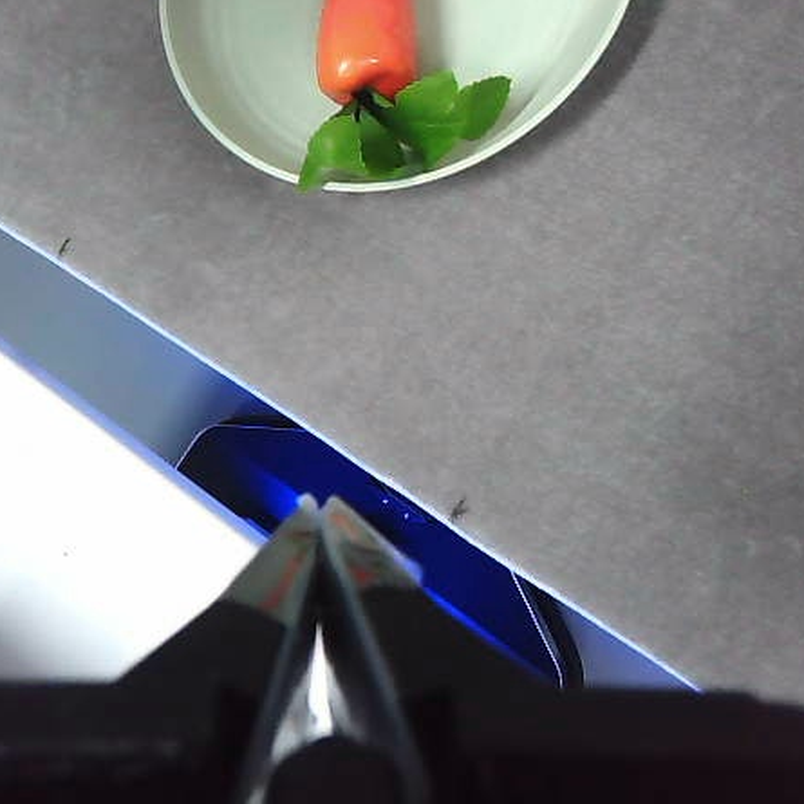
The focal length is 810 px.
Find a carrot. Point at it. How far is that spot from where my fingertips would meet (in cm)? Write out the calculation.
Where the fingertips would meet: at (320, 525), depth ≈ 13.4 cm
Carrot: at (365, 53), depth ≈ 31.0 cm
Forward = object depth − fingertip depth = 31.0 − 13.4 = 17.6 cm
Right of the fingertips ≈ 1.7 cm
Down from the fingertips ≈ -14.5 cm
Total distance = √(forward² + right² + down²) = √(17.6² + 1.7² + (-14.5)²) = 22.9 cm
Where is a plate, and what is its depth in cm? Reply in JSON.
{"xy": [526, 9], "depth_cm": 33.3}
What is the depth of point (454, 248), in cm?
33.2
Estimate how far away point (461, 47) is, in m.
0.34
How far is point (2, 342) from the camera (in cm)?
39.0
